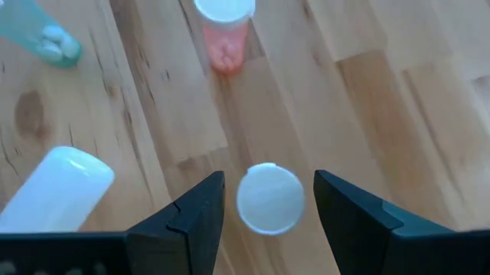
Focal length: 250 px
Question: How far away from the viewer does the teal bottle near (34, 30) sit?
Answer: 128 mm

Question: How wide should I open the fingers to get around the white-capped bottle near (269, 196)?
Answer: 26 mm

Question: distance camera the orange bottle near (224, 30)
Answer: 113 mm

Question: how far away is the white-capped bottle near (269, 196) from the camera in this shot
Answer: 93 mm

Question: Distance of the white-capped bottle near (269, 196) relative to the teal bottle near (34, 30)?
Answer: 146 mm

